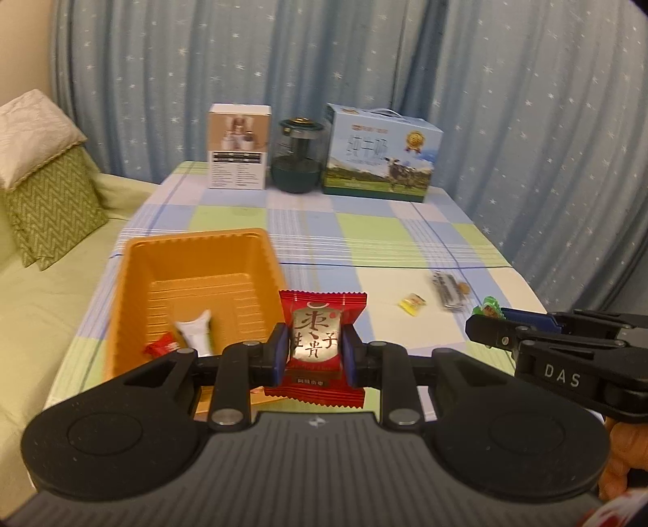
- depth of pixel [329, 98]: 89 cm
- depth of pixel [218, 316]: 39 cm
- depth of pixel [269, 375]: 9 cm
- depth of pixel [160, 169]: 114 cm
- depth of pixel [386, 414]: 6 cm
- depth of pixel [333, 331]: 14 cm
